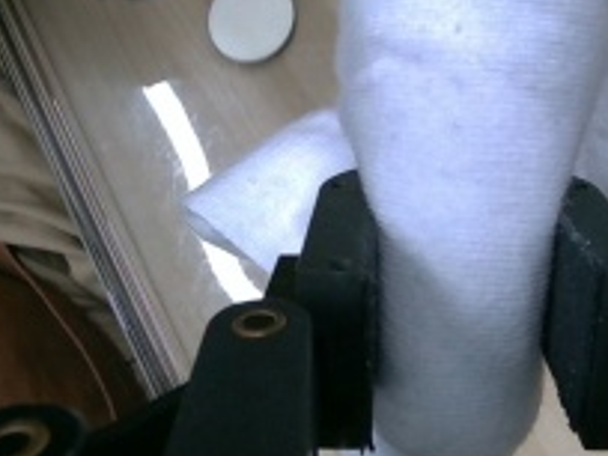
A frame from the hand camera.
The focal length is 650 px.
Comparing the surface at (403, 433) with the surface at (40, 335), the nearer to the camera is the surface at (403, 433).
Comparing the surface at (135, 347) with the surface at (403, 126), the nearer to the camera is the surface at (403, 126).
Comparing the surface at (382, 251) with the surface at (189, 31), the nearer to the camera is the surface at (382, 251).
The surface at (49, 332) has a depth from the camera of 29.4cm.
The distance from the surface at (135, 347) to the surface at (189, 31) is 12.8cm.
distance from the surface at (403, 433) to the surface at (382, 251) is roughly 2.7cm
The estimated distance from the surface at (49, 332) to the surface at (40, 335) is 0.4cm.
